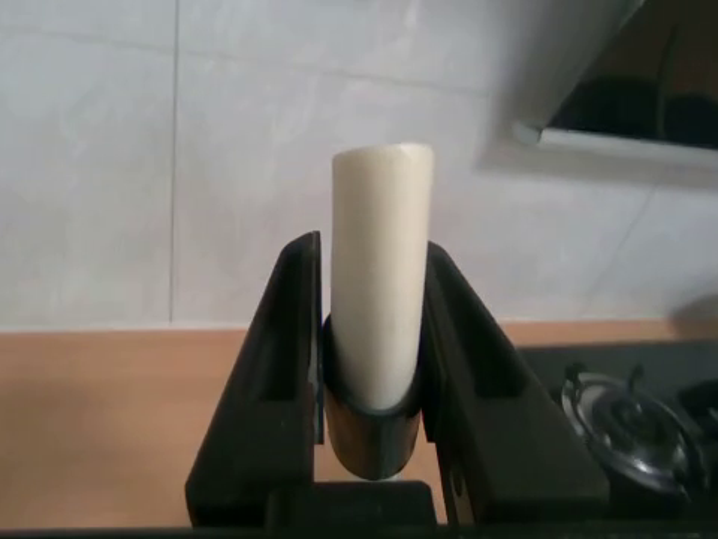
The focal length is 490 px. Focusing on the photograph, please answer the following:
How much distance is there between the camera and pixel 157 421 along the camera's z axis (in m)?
0.542

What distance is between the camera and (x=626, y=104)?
1.754ft

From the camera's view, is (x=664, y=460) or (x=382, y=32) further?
(x=664, y=460)

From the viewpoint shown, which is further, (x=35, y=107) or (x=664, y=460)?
(x=664, y=460)

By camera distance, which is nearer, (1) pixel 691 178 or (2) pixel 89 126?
(2) pixel 89 126

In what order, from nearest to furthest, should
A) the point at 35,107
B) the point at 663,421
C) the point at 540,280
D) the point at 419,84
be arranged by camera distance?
the point at 35,107 → the point at 419,84 → the point at 663,421 → the point at 540,280

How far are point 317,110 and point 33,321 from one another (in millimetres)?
446

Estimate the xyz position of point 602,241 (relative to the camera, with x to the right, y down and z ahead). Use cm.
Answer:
(38.8, -4.4, 80.5)

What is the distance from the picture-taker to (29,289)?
563 mm

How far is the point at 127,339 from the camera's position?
2.016 feet

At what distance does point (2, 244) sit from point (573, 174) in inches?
28.78

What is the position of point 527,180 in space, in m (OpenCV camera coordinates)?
(0.228, -0.121, 0.682)

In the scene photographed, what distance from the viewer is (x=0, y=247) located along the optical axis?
0.521 meters

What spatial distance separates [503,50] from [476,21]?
49 millimetres

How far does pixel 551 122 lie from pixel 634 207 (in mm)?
333

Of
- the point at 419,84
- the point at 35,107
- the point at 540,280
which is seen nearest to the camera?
the point at 35,107

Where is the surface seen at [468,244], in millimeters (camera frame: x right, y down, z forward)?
(160, -36, 732)

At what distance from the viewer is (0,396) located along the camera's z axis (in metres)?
0.511

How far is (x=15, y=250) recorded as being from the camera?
52.9 centimetres

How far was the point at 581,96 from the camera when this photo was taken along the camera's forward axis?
51.8cm

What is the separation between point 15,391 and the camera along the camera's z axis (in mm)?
520

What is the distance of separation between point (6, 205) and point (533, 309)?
0.800 m

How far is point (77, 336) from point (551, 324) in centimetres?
75.5
